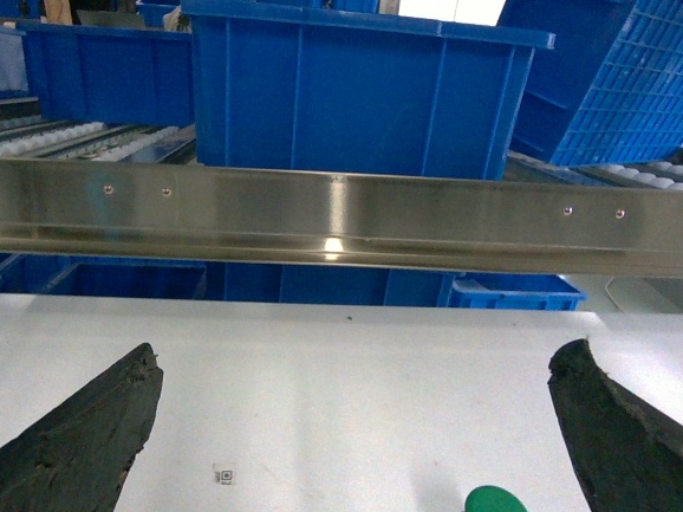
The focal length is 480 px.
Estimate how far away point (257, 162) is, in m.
0.480
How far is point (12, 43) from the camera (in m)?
1.001
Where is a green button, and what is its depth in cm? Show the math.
Location: (496, 510)
Edges: (464, 507), (524, 507)
Span in pixels = 524 − 464 = 60 px
Actual span ≈ 3.5 cm
Depth = focal length × actual span ÷ span in pixels = 480 × 3.5 ÷ 60 = 28.0 cm
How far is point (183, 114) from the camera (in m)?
0.932
